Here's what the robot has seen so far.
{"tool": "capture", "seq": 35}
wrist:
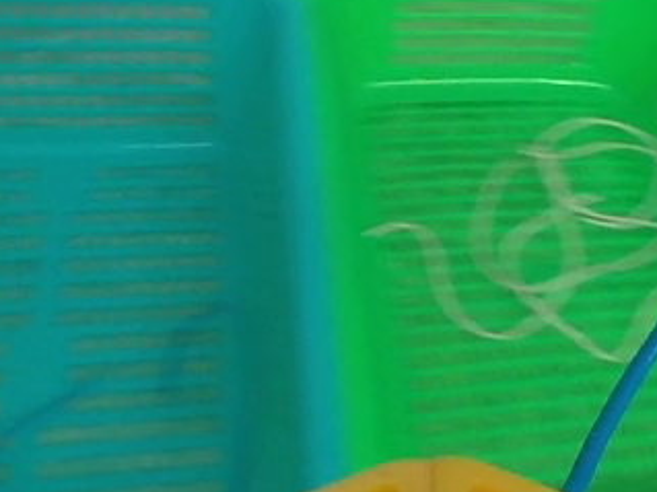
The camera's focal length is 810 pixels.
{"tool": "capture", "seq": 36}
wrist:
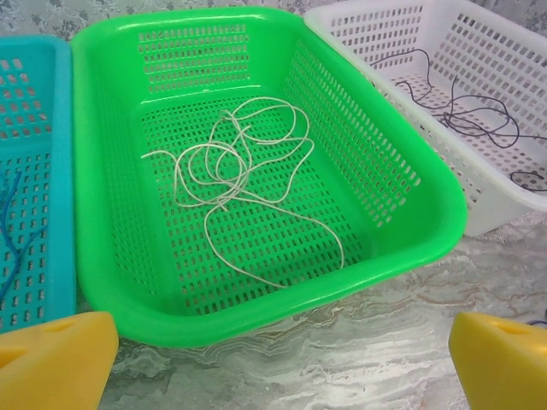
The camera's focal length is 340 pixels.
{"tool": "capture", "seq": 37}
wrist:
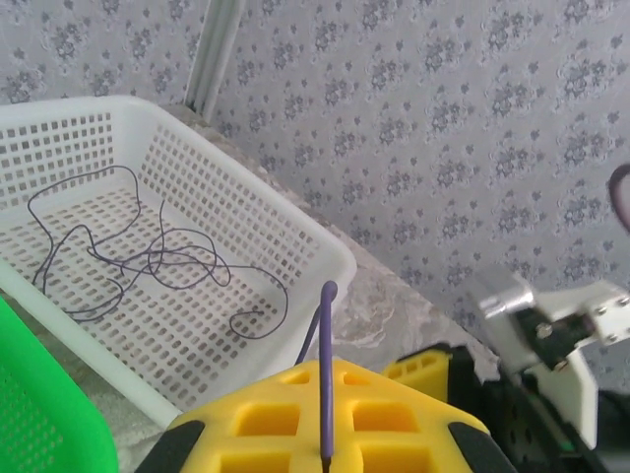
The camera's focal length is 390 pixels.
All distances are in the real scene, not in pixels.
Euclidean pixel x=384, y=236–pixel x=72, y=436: 0.56 m.
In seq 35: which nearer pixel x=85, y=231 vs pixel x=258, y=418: Pixel x=258, y=418.
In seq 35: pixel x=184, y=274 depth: 0.44 m.
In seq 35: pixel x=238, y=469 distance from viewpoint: 0.38 m.
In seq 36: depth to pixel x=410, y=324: 0.28 m.
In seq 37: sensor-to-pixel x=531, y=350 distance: 0.17 m.
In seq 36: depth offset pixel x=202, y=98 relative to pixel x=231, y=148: 0.07 m.
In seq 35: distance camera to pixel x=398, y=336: 0.42 m.
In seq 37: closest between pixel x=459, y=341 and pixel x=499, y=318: Pixel x=499, y=318.
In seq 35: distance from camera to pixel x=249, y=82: 0.45 m.
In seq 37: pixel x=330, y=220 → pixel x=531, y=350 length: 0.58 m.
